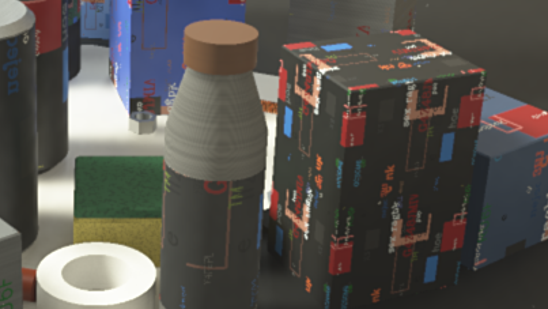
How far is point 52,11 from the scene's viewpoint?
599 mm

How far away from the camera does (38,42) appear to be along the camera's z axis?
599 mm

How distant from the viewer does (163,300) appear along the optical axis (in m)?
0.499

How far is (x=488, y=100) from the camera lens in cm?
62.1

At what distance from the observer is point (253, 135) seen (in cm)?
46.3

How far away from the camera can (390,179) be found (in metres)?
0.520

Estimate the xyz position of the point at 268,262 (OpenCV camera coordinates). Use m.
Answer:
(-0.003, 0.053, 0.575)

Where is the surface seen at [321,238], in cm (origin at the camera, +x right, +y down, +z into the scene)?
(2.2, 3.9, 53.1)

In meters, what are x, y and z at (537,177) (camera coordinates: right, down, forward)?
(0.132, 0.011, 0.589)

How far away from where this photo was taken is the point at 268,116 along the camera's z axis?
73.7 cm

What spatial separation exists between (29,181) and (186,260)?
10.8 cm

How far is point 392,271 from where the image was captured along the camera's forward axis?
0.544 metres

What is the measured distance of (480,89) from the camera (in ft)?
1.718
